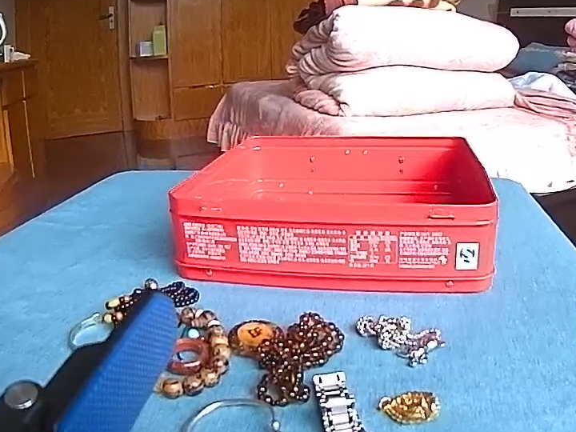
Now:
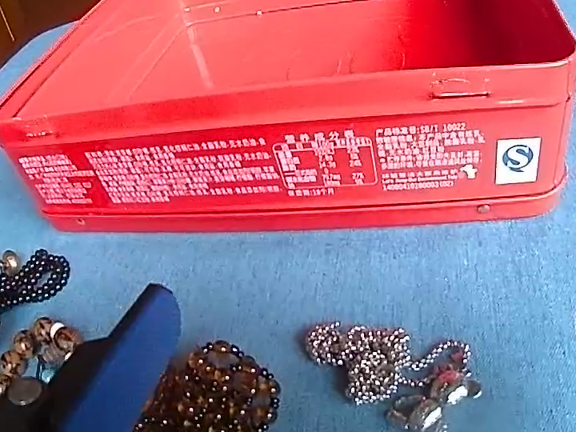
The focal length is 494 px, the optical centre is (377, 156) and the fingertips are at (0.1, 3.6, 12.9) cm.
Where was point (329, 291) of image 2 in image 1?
[367, 311]
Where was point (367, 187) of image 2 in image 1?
[391, 265]
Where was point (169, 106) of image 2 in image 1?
[297, 205]
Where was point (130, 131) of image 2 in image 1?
[271, 217]
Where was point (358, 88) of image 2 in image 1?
[395, 209]
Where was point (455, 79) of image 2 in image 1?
[439, 209]
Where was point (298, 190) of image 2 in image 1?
[354, 264]
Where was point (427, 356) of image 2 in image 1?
[418, 334]
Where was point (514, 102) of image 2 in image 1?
[466, 222]
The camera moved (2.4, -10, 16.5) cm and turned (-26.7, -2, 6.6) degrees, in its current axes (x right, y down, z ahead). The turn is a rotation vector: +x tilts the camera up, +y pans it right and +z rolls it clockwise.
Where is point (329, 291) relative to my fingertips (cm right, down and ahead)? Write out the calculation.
Same point in image 1: (367, 311)
Lens distortion: small
Without the rotation = (367, 311) rotated by (26.7, 2, -6.6) degrees = (389, 75)
Disparity in y = 75 - 291 = -216 px
Pixels from centre = 75 - 156 = -81 px
Depth = (focal length * move down - pixels from centre * move ahead) / disparity = (494 * (-10) - (-81) * 16.5) / (-216) = (-4940 - (-1336.5)) / (-216) = -3603.5 / (-216) = 16.7 cm
Right of the camera ≈ -1.7 cm
Down from the camera ≈ 4.7 cm
Offset = (right, down, depth) - fingertips = (-1.7, 4.7, 16.7) - (0.1, 3.6, 12.9) = (-1.8, 1.1, 3.8) cm
Would closing now pinch that exact spot? no
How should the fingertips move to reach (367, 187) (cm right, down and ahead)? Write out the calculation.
Same point in image 1: (391, 265)
Lens distortion: small
Without the rotation = (391, 265) rotated by (26.7, 2, -6.6) degrees = (408, 28)
Disparity in y = 28 - 187 = -159 px
Pixels from centre = 28 - 156 = -128 px
Depth = (focal length * move down - pixels from centre * move ahead) / disparity = (494 * (-10) - (-128) * 16.5) / (-159) = (-4940 - (-2112)) / (-159) = -2828 / (-159) = 17.8 cm
Right of the camera = (x - centre x) * depth / focal length = (367 - 377) * 17.8 / 494 = -0.4 cm
Down from the camera = (y - centre y) * depth / focal length = (187 - 156) * 17.8 / 494 = 1.1 cm
Offset = (right, down, depth) - fingertips = (-0.4, 1.1, 17.8) - (0.1, 3.6, 12.9) = (-0.5, -2.5, 4.9) cm
Would closing now pinch that exact spot? no
